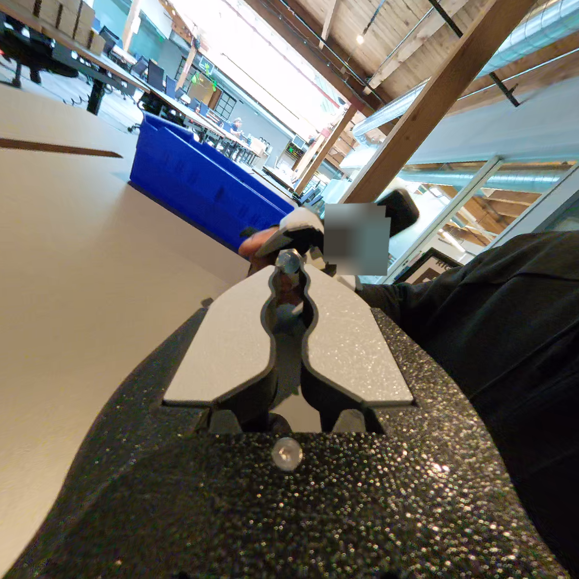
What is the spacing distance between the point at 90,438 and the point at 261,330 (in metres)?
0.051

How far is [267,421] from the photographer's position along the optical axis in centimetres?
19.3

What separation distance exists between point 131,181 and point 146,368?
43.9cm

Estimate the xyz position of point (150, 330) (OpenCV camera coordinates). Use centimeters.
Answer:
(-11.2, 3.3, 19.5)

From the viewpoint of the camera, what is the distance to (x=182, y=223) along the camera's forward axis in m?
0.389

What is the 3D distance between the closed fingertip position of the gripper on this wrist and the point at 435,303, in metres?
0.365

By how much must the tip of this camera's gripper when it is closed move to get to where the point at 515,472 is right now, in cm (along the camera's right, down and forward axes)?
(21.3, 18.2, 8.5)

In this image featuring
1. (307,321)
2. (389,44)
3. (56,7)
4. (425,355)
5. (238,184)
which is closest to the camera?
(425,355)

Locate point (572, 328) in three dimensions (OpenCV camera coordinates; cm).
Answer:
(28.7, 3.9, 24.6)

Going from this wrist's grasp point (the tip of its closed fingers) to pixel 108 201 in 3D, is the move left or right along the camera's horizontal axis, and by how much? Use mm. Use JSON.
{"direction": "left", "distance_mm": 229}

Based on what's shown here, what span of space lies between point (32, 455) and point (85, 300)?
10.6 cm

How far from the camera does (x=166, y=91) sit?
173.74 inches

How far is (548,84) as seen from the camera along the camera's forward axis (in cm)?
250.2

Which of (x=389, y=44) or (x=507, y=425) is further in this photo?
(x=389, y=44)

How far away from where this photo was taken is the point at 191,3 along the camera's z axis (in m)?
4.843

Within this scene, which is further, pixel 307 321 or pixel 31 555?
pixel 307 321

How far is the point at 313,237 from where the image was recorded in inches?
7.96

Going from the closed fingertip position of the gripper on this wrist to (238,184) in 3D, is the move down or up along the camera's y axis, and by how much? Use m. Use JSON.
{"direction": "up", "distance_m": 0.159}

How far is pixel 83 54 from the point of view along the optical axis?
1.633 m

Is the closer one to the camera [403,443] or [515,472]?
[403,443]

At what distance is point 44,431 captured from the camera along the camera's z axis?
0.378 ft

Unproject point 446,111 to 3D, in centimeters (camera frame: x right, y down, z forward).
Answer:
(97.2, -110.6, 150.7)

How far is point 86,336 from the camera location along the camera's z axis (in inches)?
6.35

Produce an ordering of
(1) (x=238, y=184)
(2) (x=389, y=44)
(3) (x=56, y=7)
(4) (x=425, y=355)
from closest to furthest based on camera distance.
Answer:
(4) (x=425, y=355) < (1) (x=238, y=184) < (3) (x=56, y=7) < (2) (x=389, y=44)

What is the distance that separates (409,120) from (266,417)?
193.9 centimetres

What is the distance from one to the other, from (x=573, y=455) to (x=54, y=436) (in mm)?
372

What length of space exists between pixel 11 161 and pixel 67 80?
4941 millimetres
